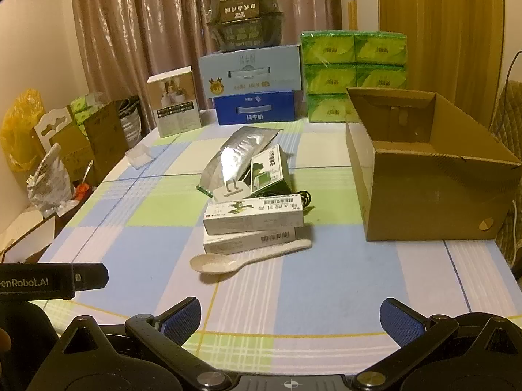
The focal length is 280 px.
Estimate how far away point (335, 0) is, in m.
1.11
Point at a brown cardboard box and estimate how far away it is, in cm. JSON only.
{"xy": [432, 175], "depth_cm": 29.5}
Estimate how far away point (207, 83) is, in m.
0.65
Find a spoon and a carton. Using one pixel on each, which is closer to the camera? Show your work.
Spoon: at (205, 262), depth ≈ 33.4 cm
Carton: at (170, 91), depth ≈ 63.2 cm
Depths: 33.4 < 63.2
Closer to the camera: spoon
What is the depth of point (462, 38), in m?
0.65
